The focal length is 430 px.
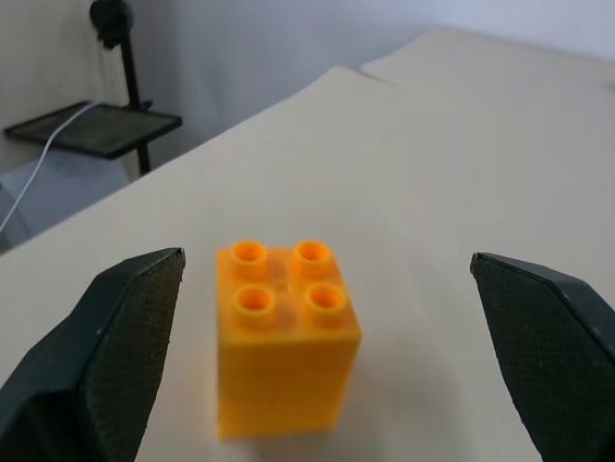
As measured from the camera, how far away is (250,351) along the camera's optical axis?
97mm

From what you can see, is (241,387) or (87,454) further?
(241,387)

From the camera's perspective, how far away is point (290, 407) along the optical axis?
11.3cm

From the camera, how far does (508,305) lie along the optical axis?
0.085m

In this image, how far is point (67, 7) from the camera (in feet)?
2.651

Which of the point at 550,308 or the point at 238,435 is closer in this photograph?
the point at 550,308

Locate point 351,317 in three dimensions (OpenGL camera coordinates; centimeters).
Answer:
(1.1, -2.1, -10.5)

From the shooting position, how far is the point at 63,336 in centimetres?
6.2

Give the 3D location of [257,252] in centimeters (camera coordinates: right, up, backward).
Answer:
(-1.3, -0.6, -11.5)

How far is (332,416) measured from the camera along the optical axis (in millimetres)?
117

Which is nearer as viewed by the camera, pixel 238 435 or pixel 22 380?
pixel 22 380

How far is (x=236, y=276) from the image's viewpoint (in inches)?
4.32

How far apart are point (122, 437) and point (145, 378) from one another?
1.1cm

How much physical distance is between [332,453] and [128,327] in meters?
0.071

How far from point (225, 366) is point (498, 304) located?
6.2 cm

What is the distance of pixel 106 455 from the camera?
6.1 cm

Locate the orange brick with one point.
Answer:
(285, 340)

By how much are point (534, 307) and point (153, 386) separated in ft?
0.234
